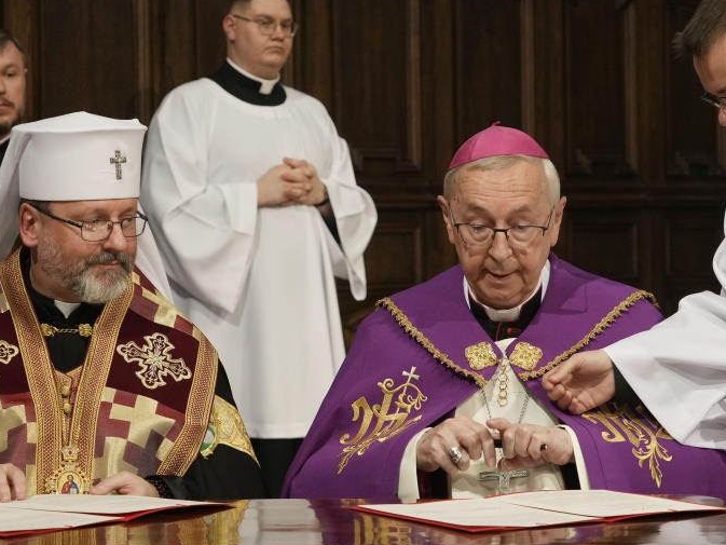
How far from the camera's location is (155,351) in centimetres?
359

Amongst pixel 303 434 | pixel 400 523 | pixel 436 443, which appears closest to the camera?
pixel 400 523

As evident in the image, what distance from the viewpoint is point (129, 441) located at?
3450mm

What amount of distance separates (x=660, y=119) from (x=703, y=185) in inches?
22.2

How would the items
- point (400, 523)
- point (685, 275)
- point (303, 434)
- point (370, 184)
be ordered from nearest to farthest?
point (400, 523)
point (303, 434)
point (370, 184)
point (685, 275)

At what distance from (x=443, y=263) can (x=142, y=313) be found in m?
4.41

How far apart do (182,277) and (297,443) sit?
882 millimetres

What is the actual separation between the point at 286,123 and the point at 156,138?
1.96 feet

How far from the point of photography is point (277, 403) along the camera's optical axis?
5955 millimetres

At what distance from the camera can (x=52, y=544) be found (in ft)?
7.50

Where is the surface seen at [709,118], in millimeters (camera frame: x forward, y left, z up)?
(9358, -2391, 1065)

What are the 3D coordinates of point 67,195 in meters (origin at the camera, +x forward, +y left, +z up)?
(3.50, 0.76, 0.20)

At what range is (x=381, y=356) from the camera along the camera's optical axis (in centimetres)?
368

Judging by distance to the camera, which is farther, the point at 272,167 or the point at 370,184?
the point at 370,184

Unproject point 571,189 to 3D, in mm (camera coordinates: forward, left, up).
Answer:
(8611, -1321, 527)

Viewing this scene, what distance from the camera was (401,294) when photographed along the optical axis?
3928 millimetres

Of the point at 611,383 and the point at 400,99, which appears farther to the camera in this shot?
the point at 400,99

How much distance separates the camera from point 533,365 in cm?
356

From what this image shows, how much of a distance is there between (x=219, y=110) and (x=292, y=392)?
4.23 feet

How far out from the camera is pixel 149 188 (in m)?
5.93

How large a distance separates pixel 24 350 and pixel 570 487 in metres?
1.43

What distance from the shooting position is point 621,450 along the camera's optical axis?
10.7 feet
